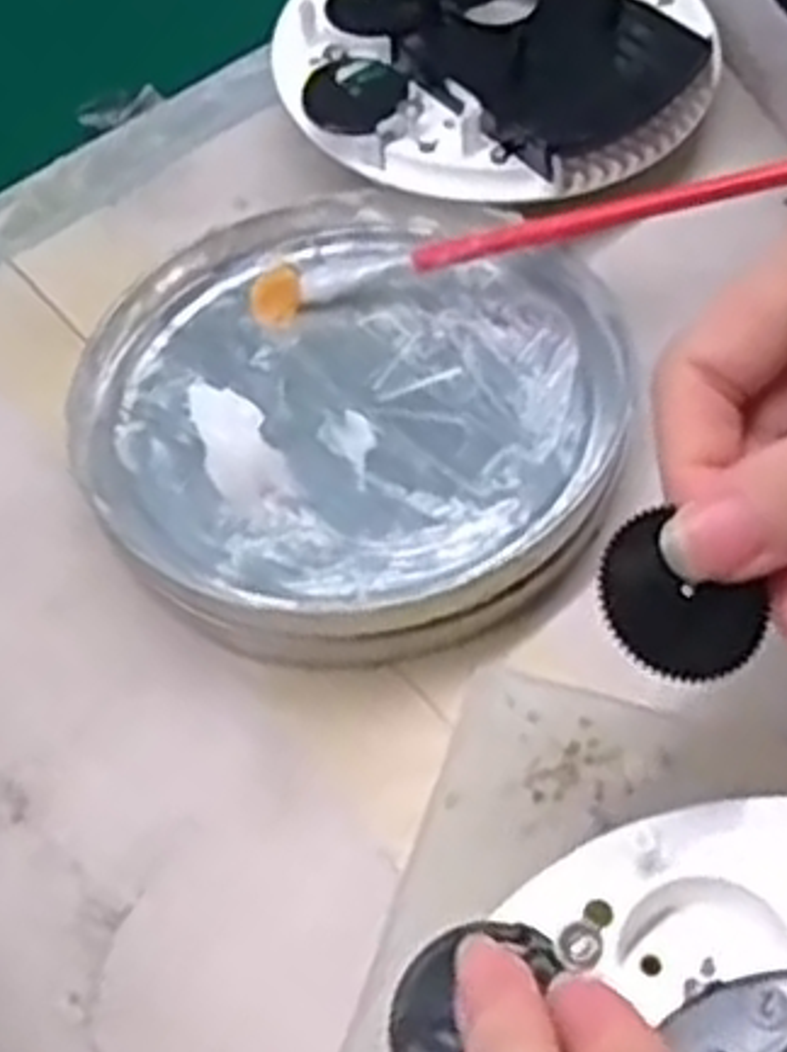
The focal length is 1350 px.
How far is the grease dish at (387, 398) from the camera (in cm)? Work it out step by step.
Endpoints: (65, 417), (633, 417)
Physical span ≈ 13.7 cm
Span in the image = 633 - 65 = 568 px
Distance = focal length * physical span / span in the image = 1350 * 13.7 / 568 = 32.6 cm
